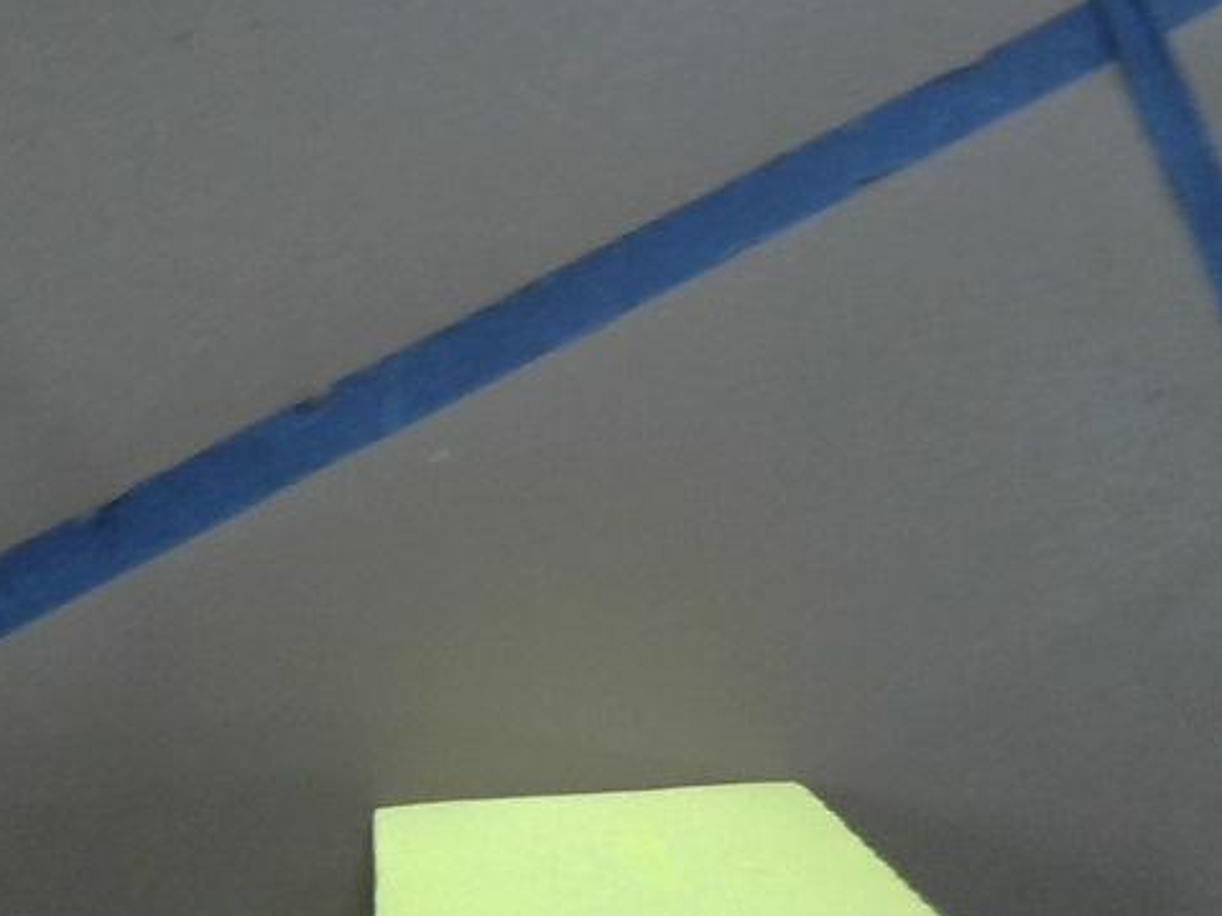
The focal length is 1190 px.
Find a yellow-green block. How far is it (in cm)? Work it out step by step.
Position in the image: (682, 899)
Opposite edges: (378, 898), (917, 898)
Apparent size = 917 - 378 = 539 px
Actual size ~ 6.1 cm
Depth = focal length * actual size / apparent size = 1190 * 6.1 / 539 = 13.5 cm
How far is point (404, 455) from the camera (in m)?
0.167
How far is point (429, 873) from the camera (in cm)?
14.1
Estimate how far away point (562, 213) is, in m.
0.170
